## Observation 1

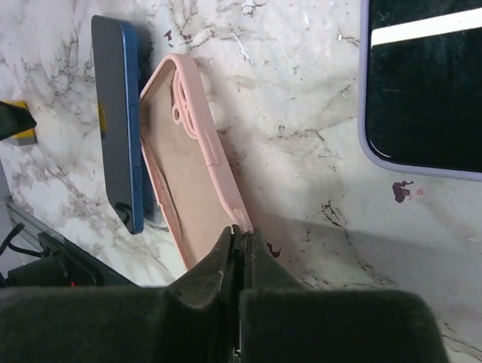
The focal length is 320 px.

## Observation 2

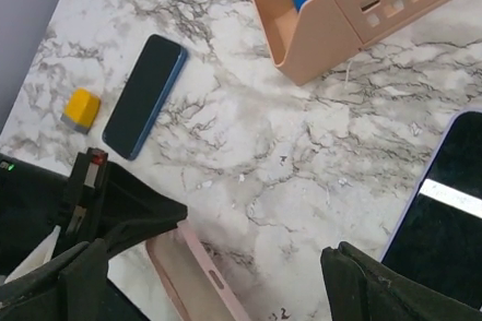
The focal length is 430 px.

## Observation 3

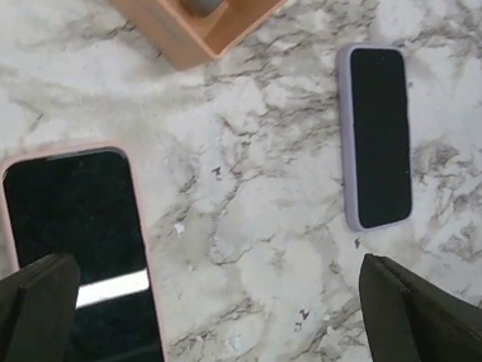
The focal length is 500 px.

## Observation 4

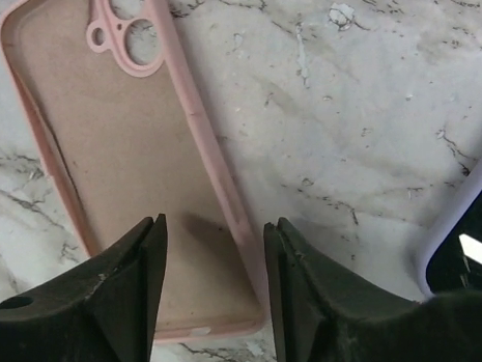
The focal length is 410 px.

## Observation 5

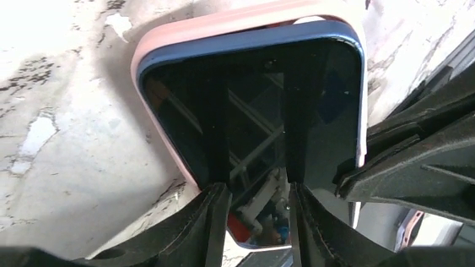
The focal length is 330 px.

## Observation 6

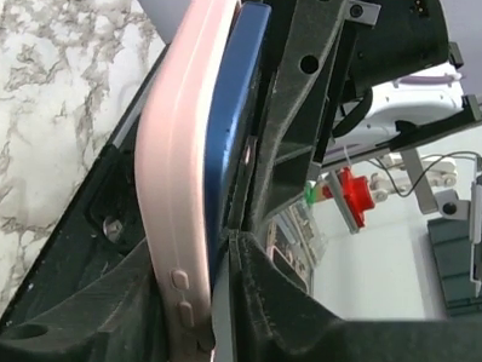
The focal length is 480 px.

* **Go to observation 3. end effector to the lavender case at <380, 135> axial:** 0.228 meters.
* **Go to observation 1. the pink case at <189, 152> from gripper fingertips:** 0.064 meters.
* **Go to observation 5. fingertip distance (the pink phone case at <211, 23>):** 0.077 meters.
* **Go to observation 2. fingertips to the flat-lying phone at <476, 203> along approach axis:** 0.097 meters.
